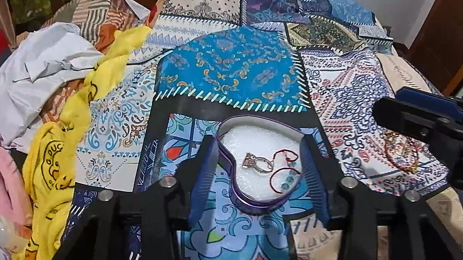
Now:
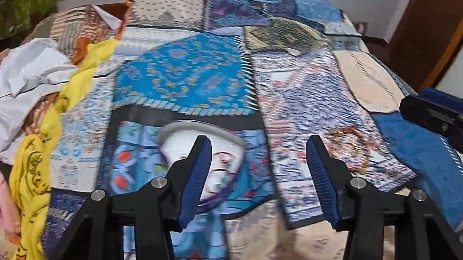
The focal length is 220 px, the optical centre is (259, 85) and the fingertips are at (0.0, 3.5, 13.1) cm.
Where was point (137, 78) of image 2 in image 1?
[183, 68]
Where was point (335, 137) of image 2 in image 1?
[389, 138]
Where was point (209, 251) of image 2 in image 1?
[274, 254]
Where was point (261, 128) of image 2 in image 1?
[317, 126]
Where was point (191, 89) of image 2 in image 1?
[242, 83]
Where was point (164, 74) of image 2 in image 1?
[213, 65]
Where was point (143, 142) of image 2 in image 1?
[194, 137]
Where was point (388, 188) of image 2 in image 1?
[436, 186]
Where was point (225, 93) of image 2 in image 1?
[278, 88]
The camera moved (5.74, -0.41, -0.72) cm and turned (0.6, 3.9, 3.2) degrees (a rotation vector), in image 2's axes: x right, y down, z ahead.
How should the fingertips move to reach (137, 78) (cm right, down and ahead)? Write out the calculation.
Same point in image 1: (183, 68)
Lens distortion: too large to triangulate
Depth ≈ 28.7 cm
Right of the camera ≈ -18.0 cm
Down from the camera ≈ -1.0 cm
From the fingertips = (right, down, depth) − fingertips = (-18.0, -1.0, 28.7) − (0.0, 3.5, 13.1) = (-18.0, -4.5, 15.6) cm
Is that point where the fingertips would close? no
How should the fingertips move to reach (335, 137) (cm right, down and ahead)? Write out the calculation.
Same point in image 1: (389, 138)
Lens distortion: too large to triangulate
Depth ≈ 25.5 cm
Right of the camera ≈ 9.5 cm
Down from the camera ≈ 6.5 cm
From the fingertips = (right, down, depth) − fingertips = (9.5, 6.5, 25.5) − (0.0, 3.5, 13.1) = (9.5, 3.0, 12.4) cm
Is that point where the fingertips would close? no
